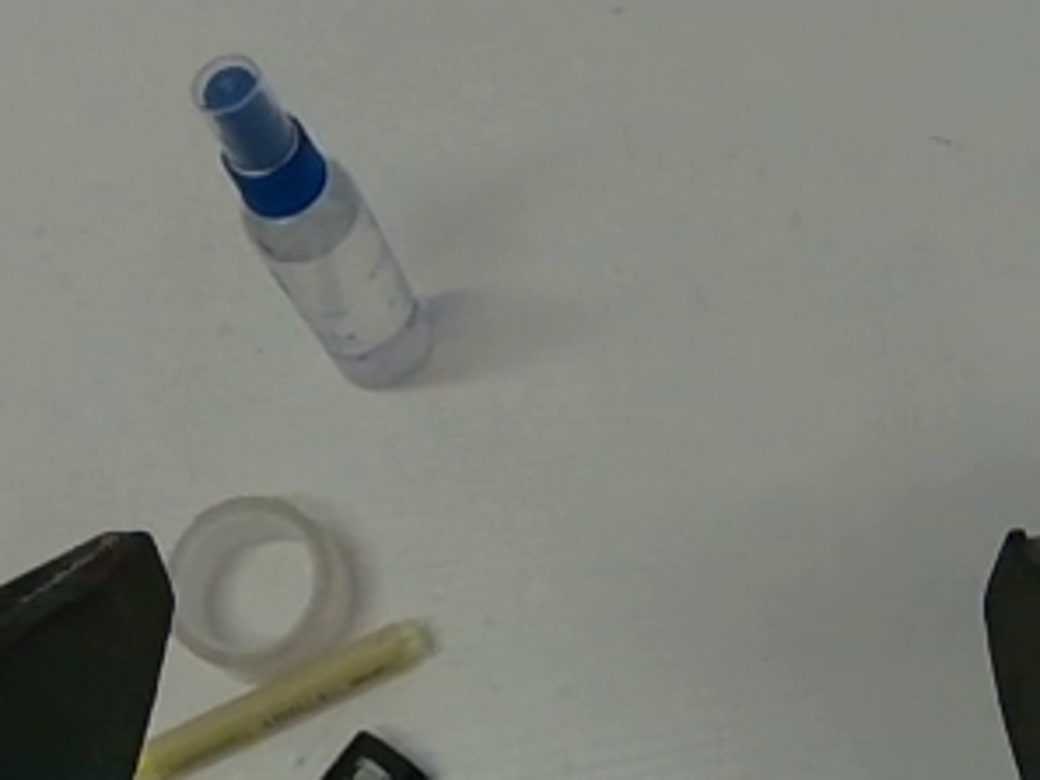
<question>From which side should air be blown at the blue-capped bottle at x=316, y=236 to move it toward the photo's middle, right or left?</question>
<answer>Left.</answer>
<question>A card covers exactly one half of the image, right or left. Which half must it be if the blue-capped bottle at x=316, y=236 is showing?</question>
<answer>Right.</answer>
